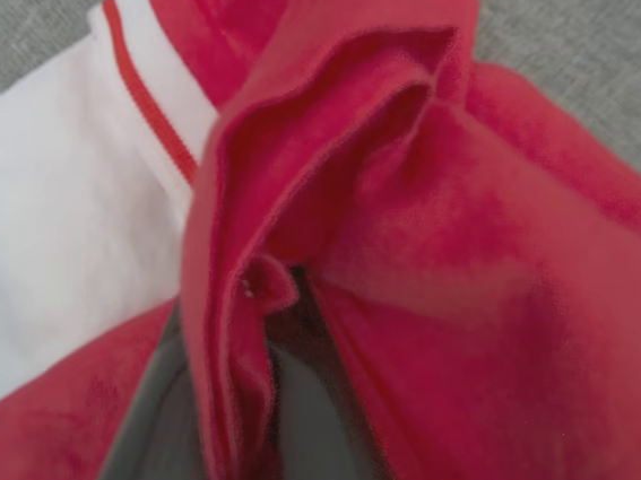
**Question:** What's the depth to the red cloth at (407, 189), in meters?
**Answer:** 0.085 m

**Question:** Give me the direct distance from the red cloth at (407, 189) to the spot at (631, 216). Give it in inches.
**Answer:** 1.3 in

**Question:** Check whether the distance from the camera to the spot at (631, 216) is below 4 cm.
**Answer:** no

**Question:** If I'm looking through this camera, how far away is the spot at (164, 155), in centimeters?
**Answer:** 9.8 cm

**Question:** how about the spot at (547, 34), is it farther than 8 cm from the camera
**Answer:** yes

